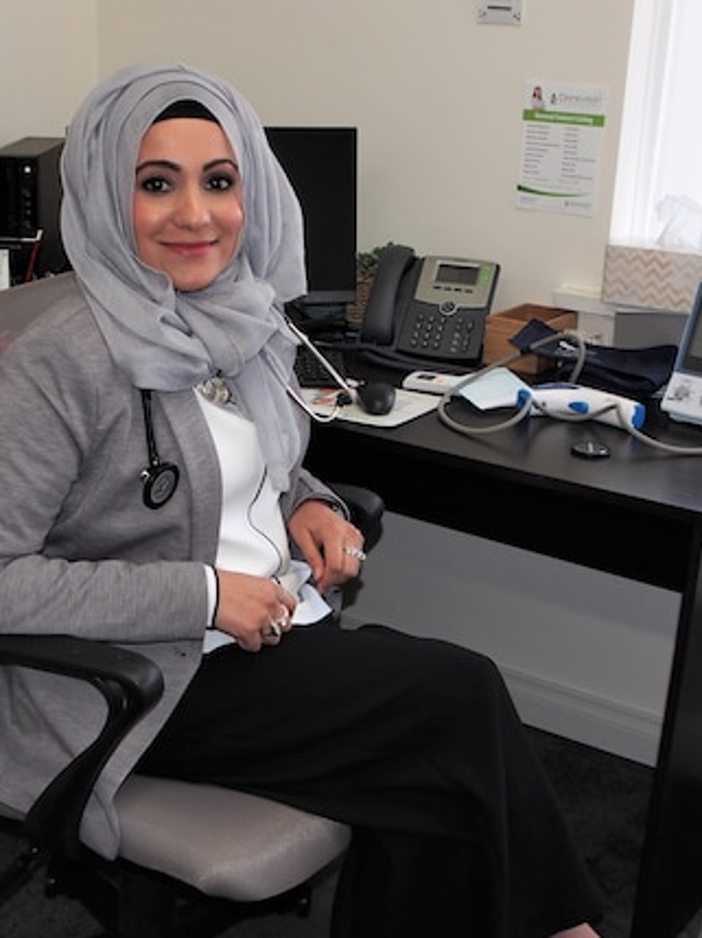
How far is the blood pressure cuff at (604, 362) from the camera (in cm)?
221.9
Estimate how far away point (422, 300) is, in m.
2.44
